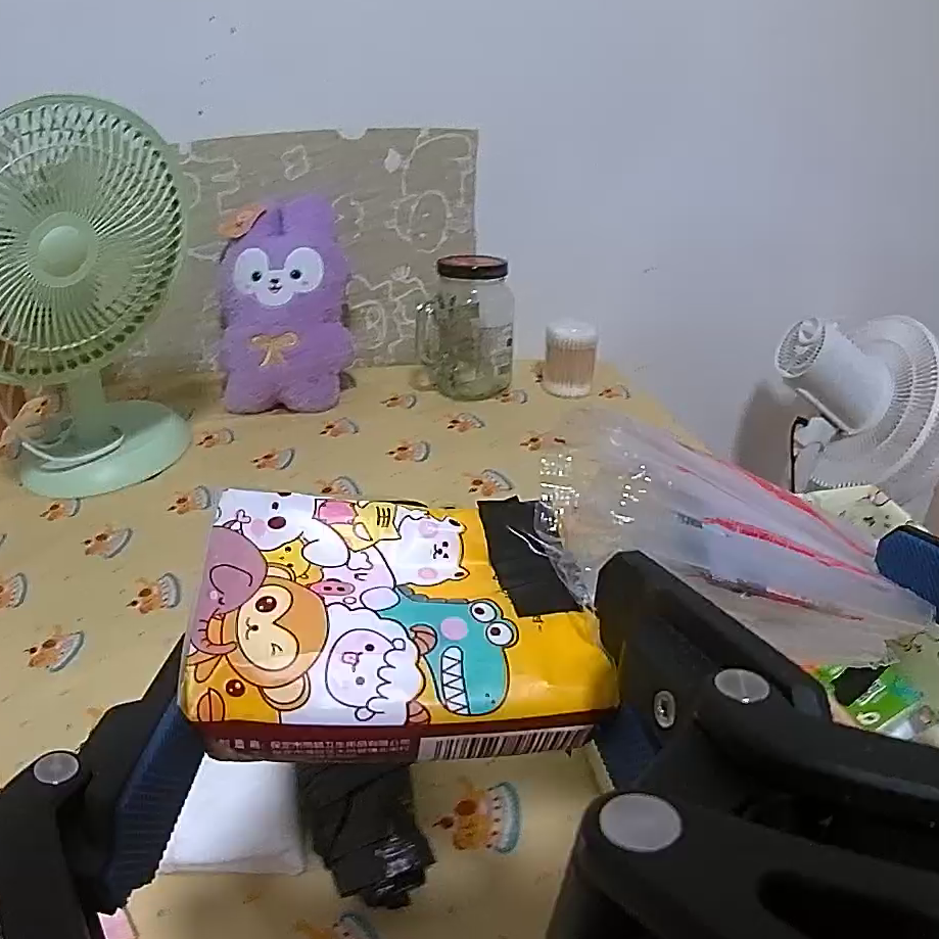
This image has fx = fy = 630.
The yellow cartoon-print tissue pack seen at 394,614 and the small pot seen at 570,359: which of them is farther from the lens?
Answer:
small pot
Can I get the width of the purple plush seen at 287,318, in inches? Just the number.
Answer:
5.0
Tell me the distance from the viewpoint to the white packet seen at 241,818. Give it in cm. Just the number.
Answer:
22.6
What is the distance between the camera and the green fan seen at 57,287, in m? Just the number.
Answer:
0.375
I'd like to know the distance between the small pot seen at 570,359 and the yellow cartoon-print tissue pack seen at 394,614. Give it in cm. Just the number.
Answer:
58.5
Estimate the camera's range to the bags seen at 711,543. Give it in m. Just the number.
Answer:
0.107
